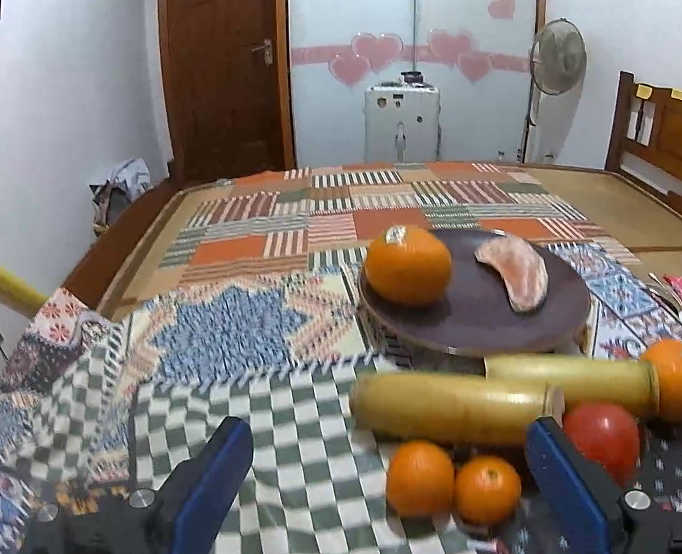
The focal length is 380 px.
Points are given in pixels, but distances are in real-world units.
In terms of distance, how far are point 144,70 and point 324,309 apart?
9.010ft

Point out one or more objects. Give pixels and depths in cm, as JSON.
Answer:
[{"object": "round dark-brown plate", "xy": [474, 316], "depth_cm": 28.0}, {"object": "red tomato", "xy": [602, 438], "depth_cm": 13.4}]

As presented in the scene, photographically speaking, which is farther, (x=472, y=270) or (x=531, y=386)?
(x=472, y=270)

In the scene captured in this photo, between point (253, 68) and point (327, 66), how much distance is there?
758mm

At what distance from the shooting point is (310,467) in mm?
190

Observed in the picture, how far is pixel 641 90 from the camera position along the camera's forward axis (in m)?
1.104

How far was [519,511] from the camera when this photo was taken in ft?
0.486

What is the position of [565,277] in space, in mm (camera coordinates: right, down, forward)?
(200, -4, 295)

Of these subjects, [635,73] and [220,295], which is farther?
[635,73]

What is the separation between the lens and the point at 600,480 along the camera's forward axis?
6.5 centimetres

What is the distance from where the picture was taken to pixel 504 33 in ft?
5.768

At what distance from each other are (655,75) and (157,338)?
187.7 cm

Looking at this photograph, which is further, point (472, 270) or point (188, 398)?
point (472, 270)

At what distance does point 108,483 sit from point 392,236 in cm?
26.4

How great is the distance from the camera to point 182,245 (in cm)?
90.8

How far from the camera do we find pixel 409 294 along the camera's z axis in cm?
27.0

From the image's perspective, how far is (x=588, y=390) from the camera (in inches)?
6.49

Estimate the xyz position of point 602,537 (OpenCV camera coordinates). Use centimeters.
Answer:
(5.3, 5.3, 5.0)
